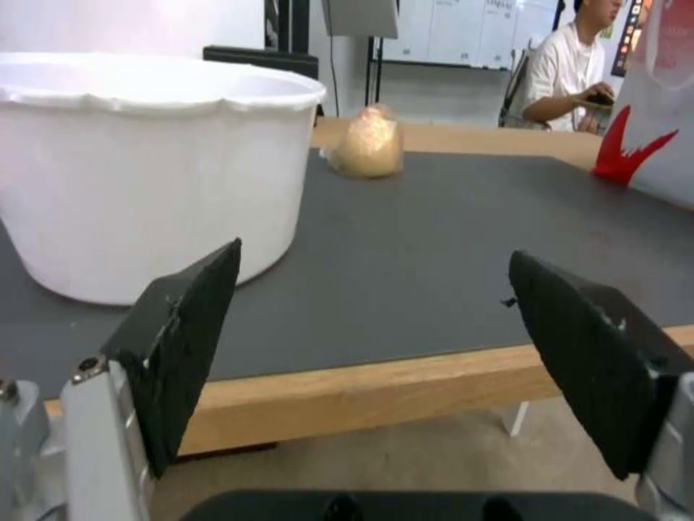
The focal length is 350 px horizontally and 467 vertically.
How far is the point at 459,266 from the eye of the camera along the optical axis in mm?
284

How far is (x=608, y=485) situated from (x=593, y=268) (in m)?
1.112

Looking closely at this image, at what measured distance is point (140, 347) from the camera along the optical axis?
7.8cm

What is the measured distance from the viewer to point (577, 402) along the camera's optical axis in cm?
9.4

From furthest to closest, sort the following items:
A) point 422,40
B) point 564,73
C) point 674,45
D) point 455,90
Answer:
1. point 455,90
2. point 422,40
3. point 564,73
4. point 674,45

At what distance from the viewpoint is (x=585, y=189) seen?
489 millimetres

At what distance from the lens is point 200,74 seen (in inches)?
13.54

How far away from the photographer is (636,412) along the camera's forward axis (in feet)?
0.249

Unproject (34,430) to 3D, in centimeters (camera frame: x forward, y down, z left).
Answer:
(7.1, 2.6, 6.4)

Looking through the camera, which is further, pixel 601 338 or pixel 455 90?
pixel 455 90

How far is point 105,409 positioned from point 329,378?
129 mm

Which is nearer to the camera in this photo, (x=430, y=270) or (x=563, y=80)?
(x=430, y=270)

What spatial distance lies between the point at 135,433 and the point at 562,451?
56.07 inches

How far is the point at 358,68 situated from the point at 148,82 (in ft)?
9.327

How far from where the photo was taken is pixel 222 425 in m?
0.179

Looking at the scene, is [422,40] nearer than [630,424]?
No

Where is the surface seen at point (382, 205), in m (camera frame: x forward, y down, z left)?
(0.374, -0.044, -0.039)

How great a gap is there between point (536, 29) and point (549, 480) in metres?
3.013

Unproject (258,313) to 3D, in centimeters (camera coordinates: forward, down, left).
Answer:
(21.9, 2.5, 5.5)

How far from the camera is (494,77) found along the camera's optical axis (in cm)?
325.0

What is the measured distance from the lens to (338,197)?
383mm

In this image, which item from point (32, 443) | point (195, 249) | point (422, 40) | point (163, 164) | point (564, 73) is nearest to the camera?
point (32, 443)
